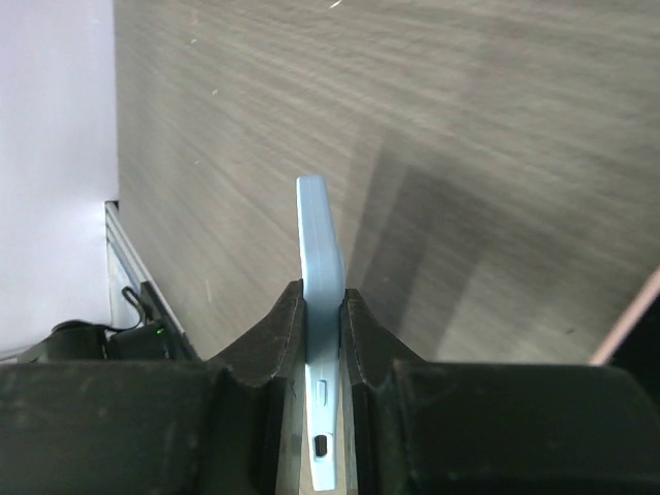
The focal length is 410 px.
The distance from the camera to the spot at pixel column 179, row 46 is 361 mm.
The spot at pixel column 232, row 424 lies at a distance from the spot at pixel column 557, row 243 of about 137 mm.
Between the spot at pixel column 5, row 144 and the spot at pixel column 499, row 299, the one that comes first in depth is the spot at pixel column 499, row 299.
Along the camera's viewing axis, the spot at pixel column 232, row 424 is 45 mm out.
